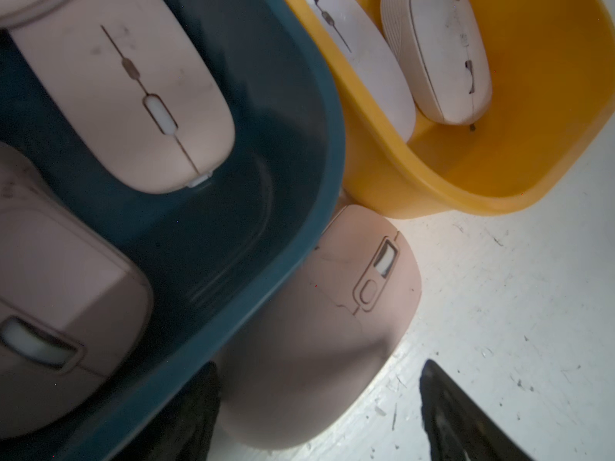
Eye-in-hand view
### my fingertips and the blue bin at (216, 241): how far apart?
2.7 inches

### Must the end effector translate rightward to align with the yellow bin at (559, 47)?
yes

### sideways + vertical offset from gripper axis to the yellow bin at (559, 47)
5.5 inches right, 4.2 inches up

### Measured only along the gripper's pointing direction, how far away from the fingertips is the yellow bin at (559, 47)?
4.5 inches

